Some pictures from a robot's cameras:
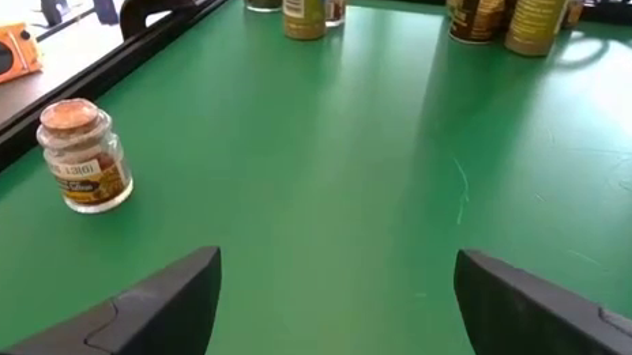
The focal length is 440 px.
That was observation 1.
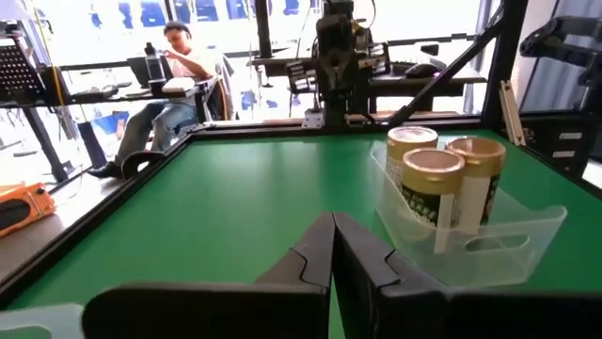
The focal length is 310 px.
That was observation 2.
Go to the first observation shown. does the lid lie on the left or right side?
left
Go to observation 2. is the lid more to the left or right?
right
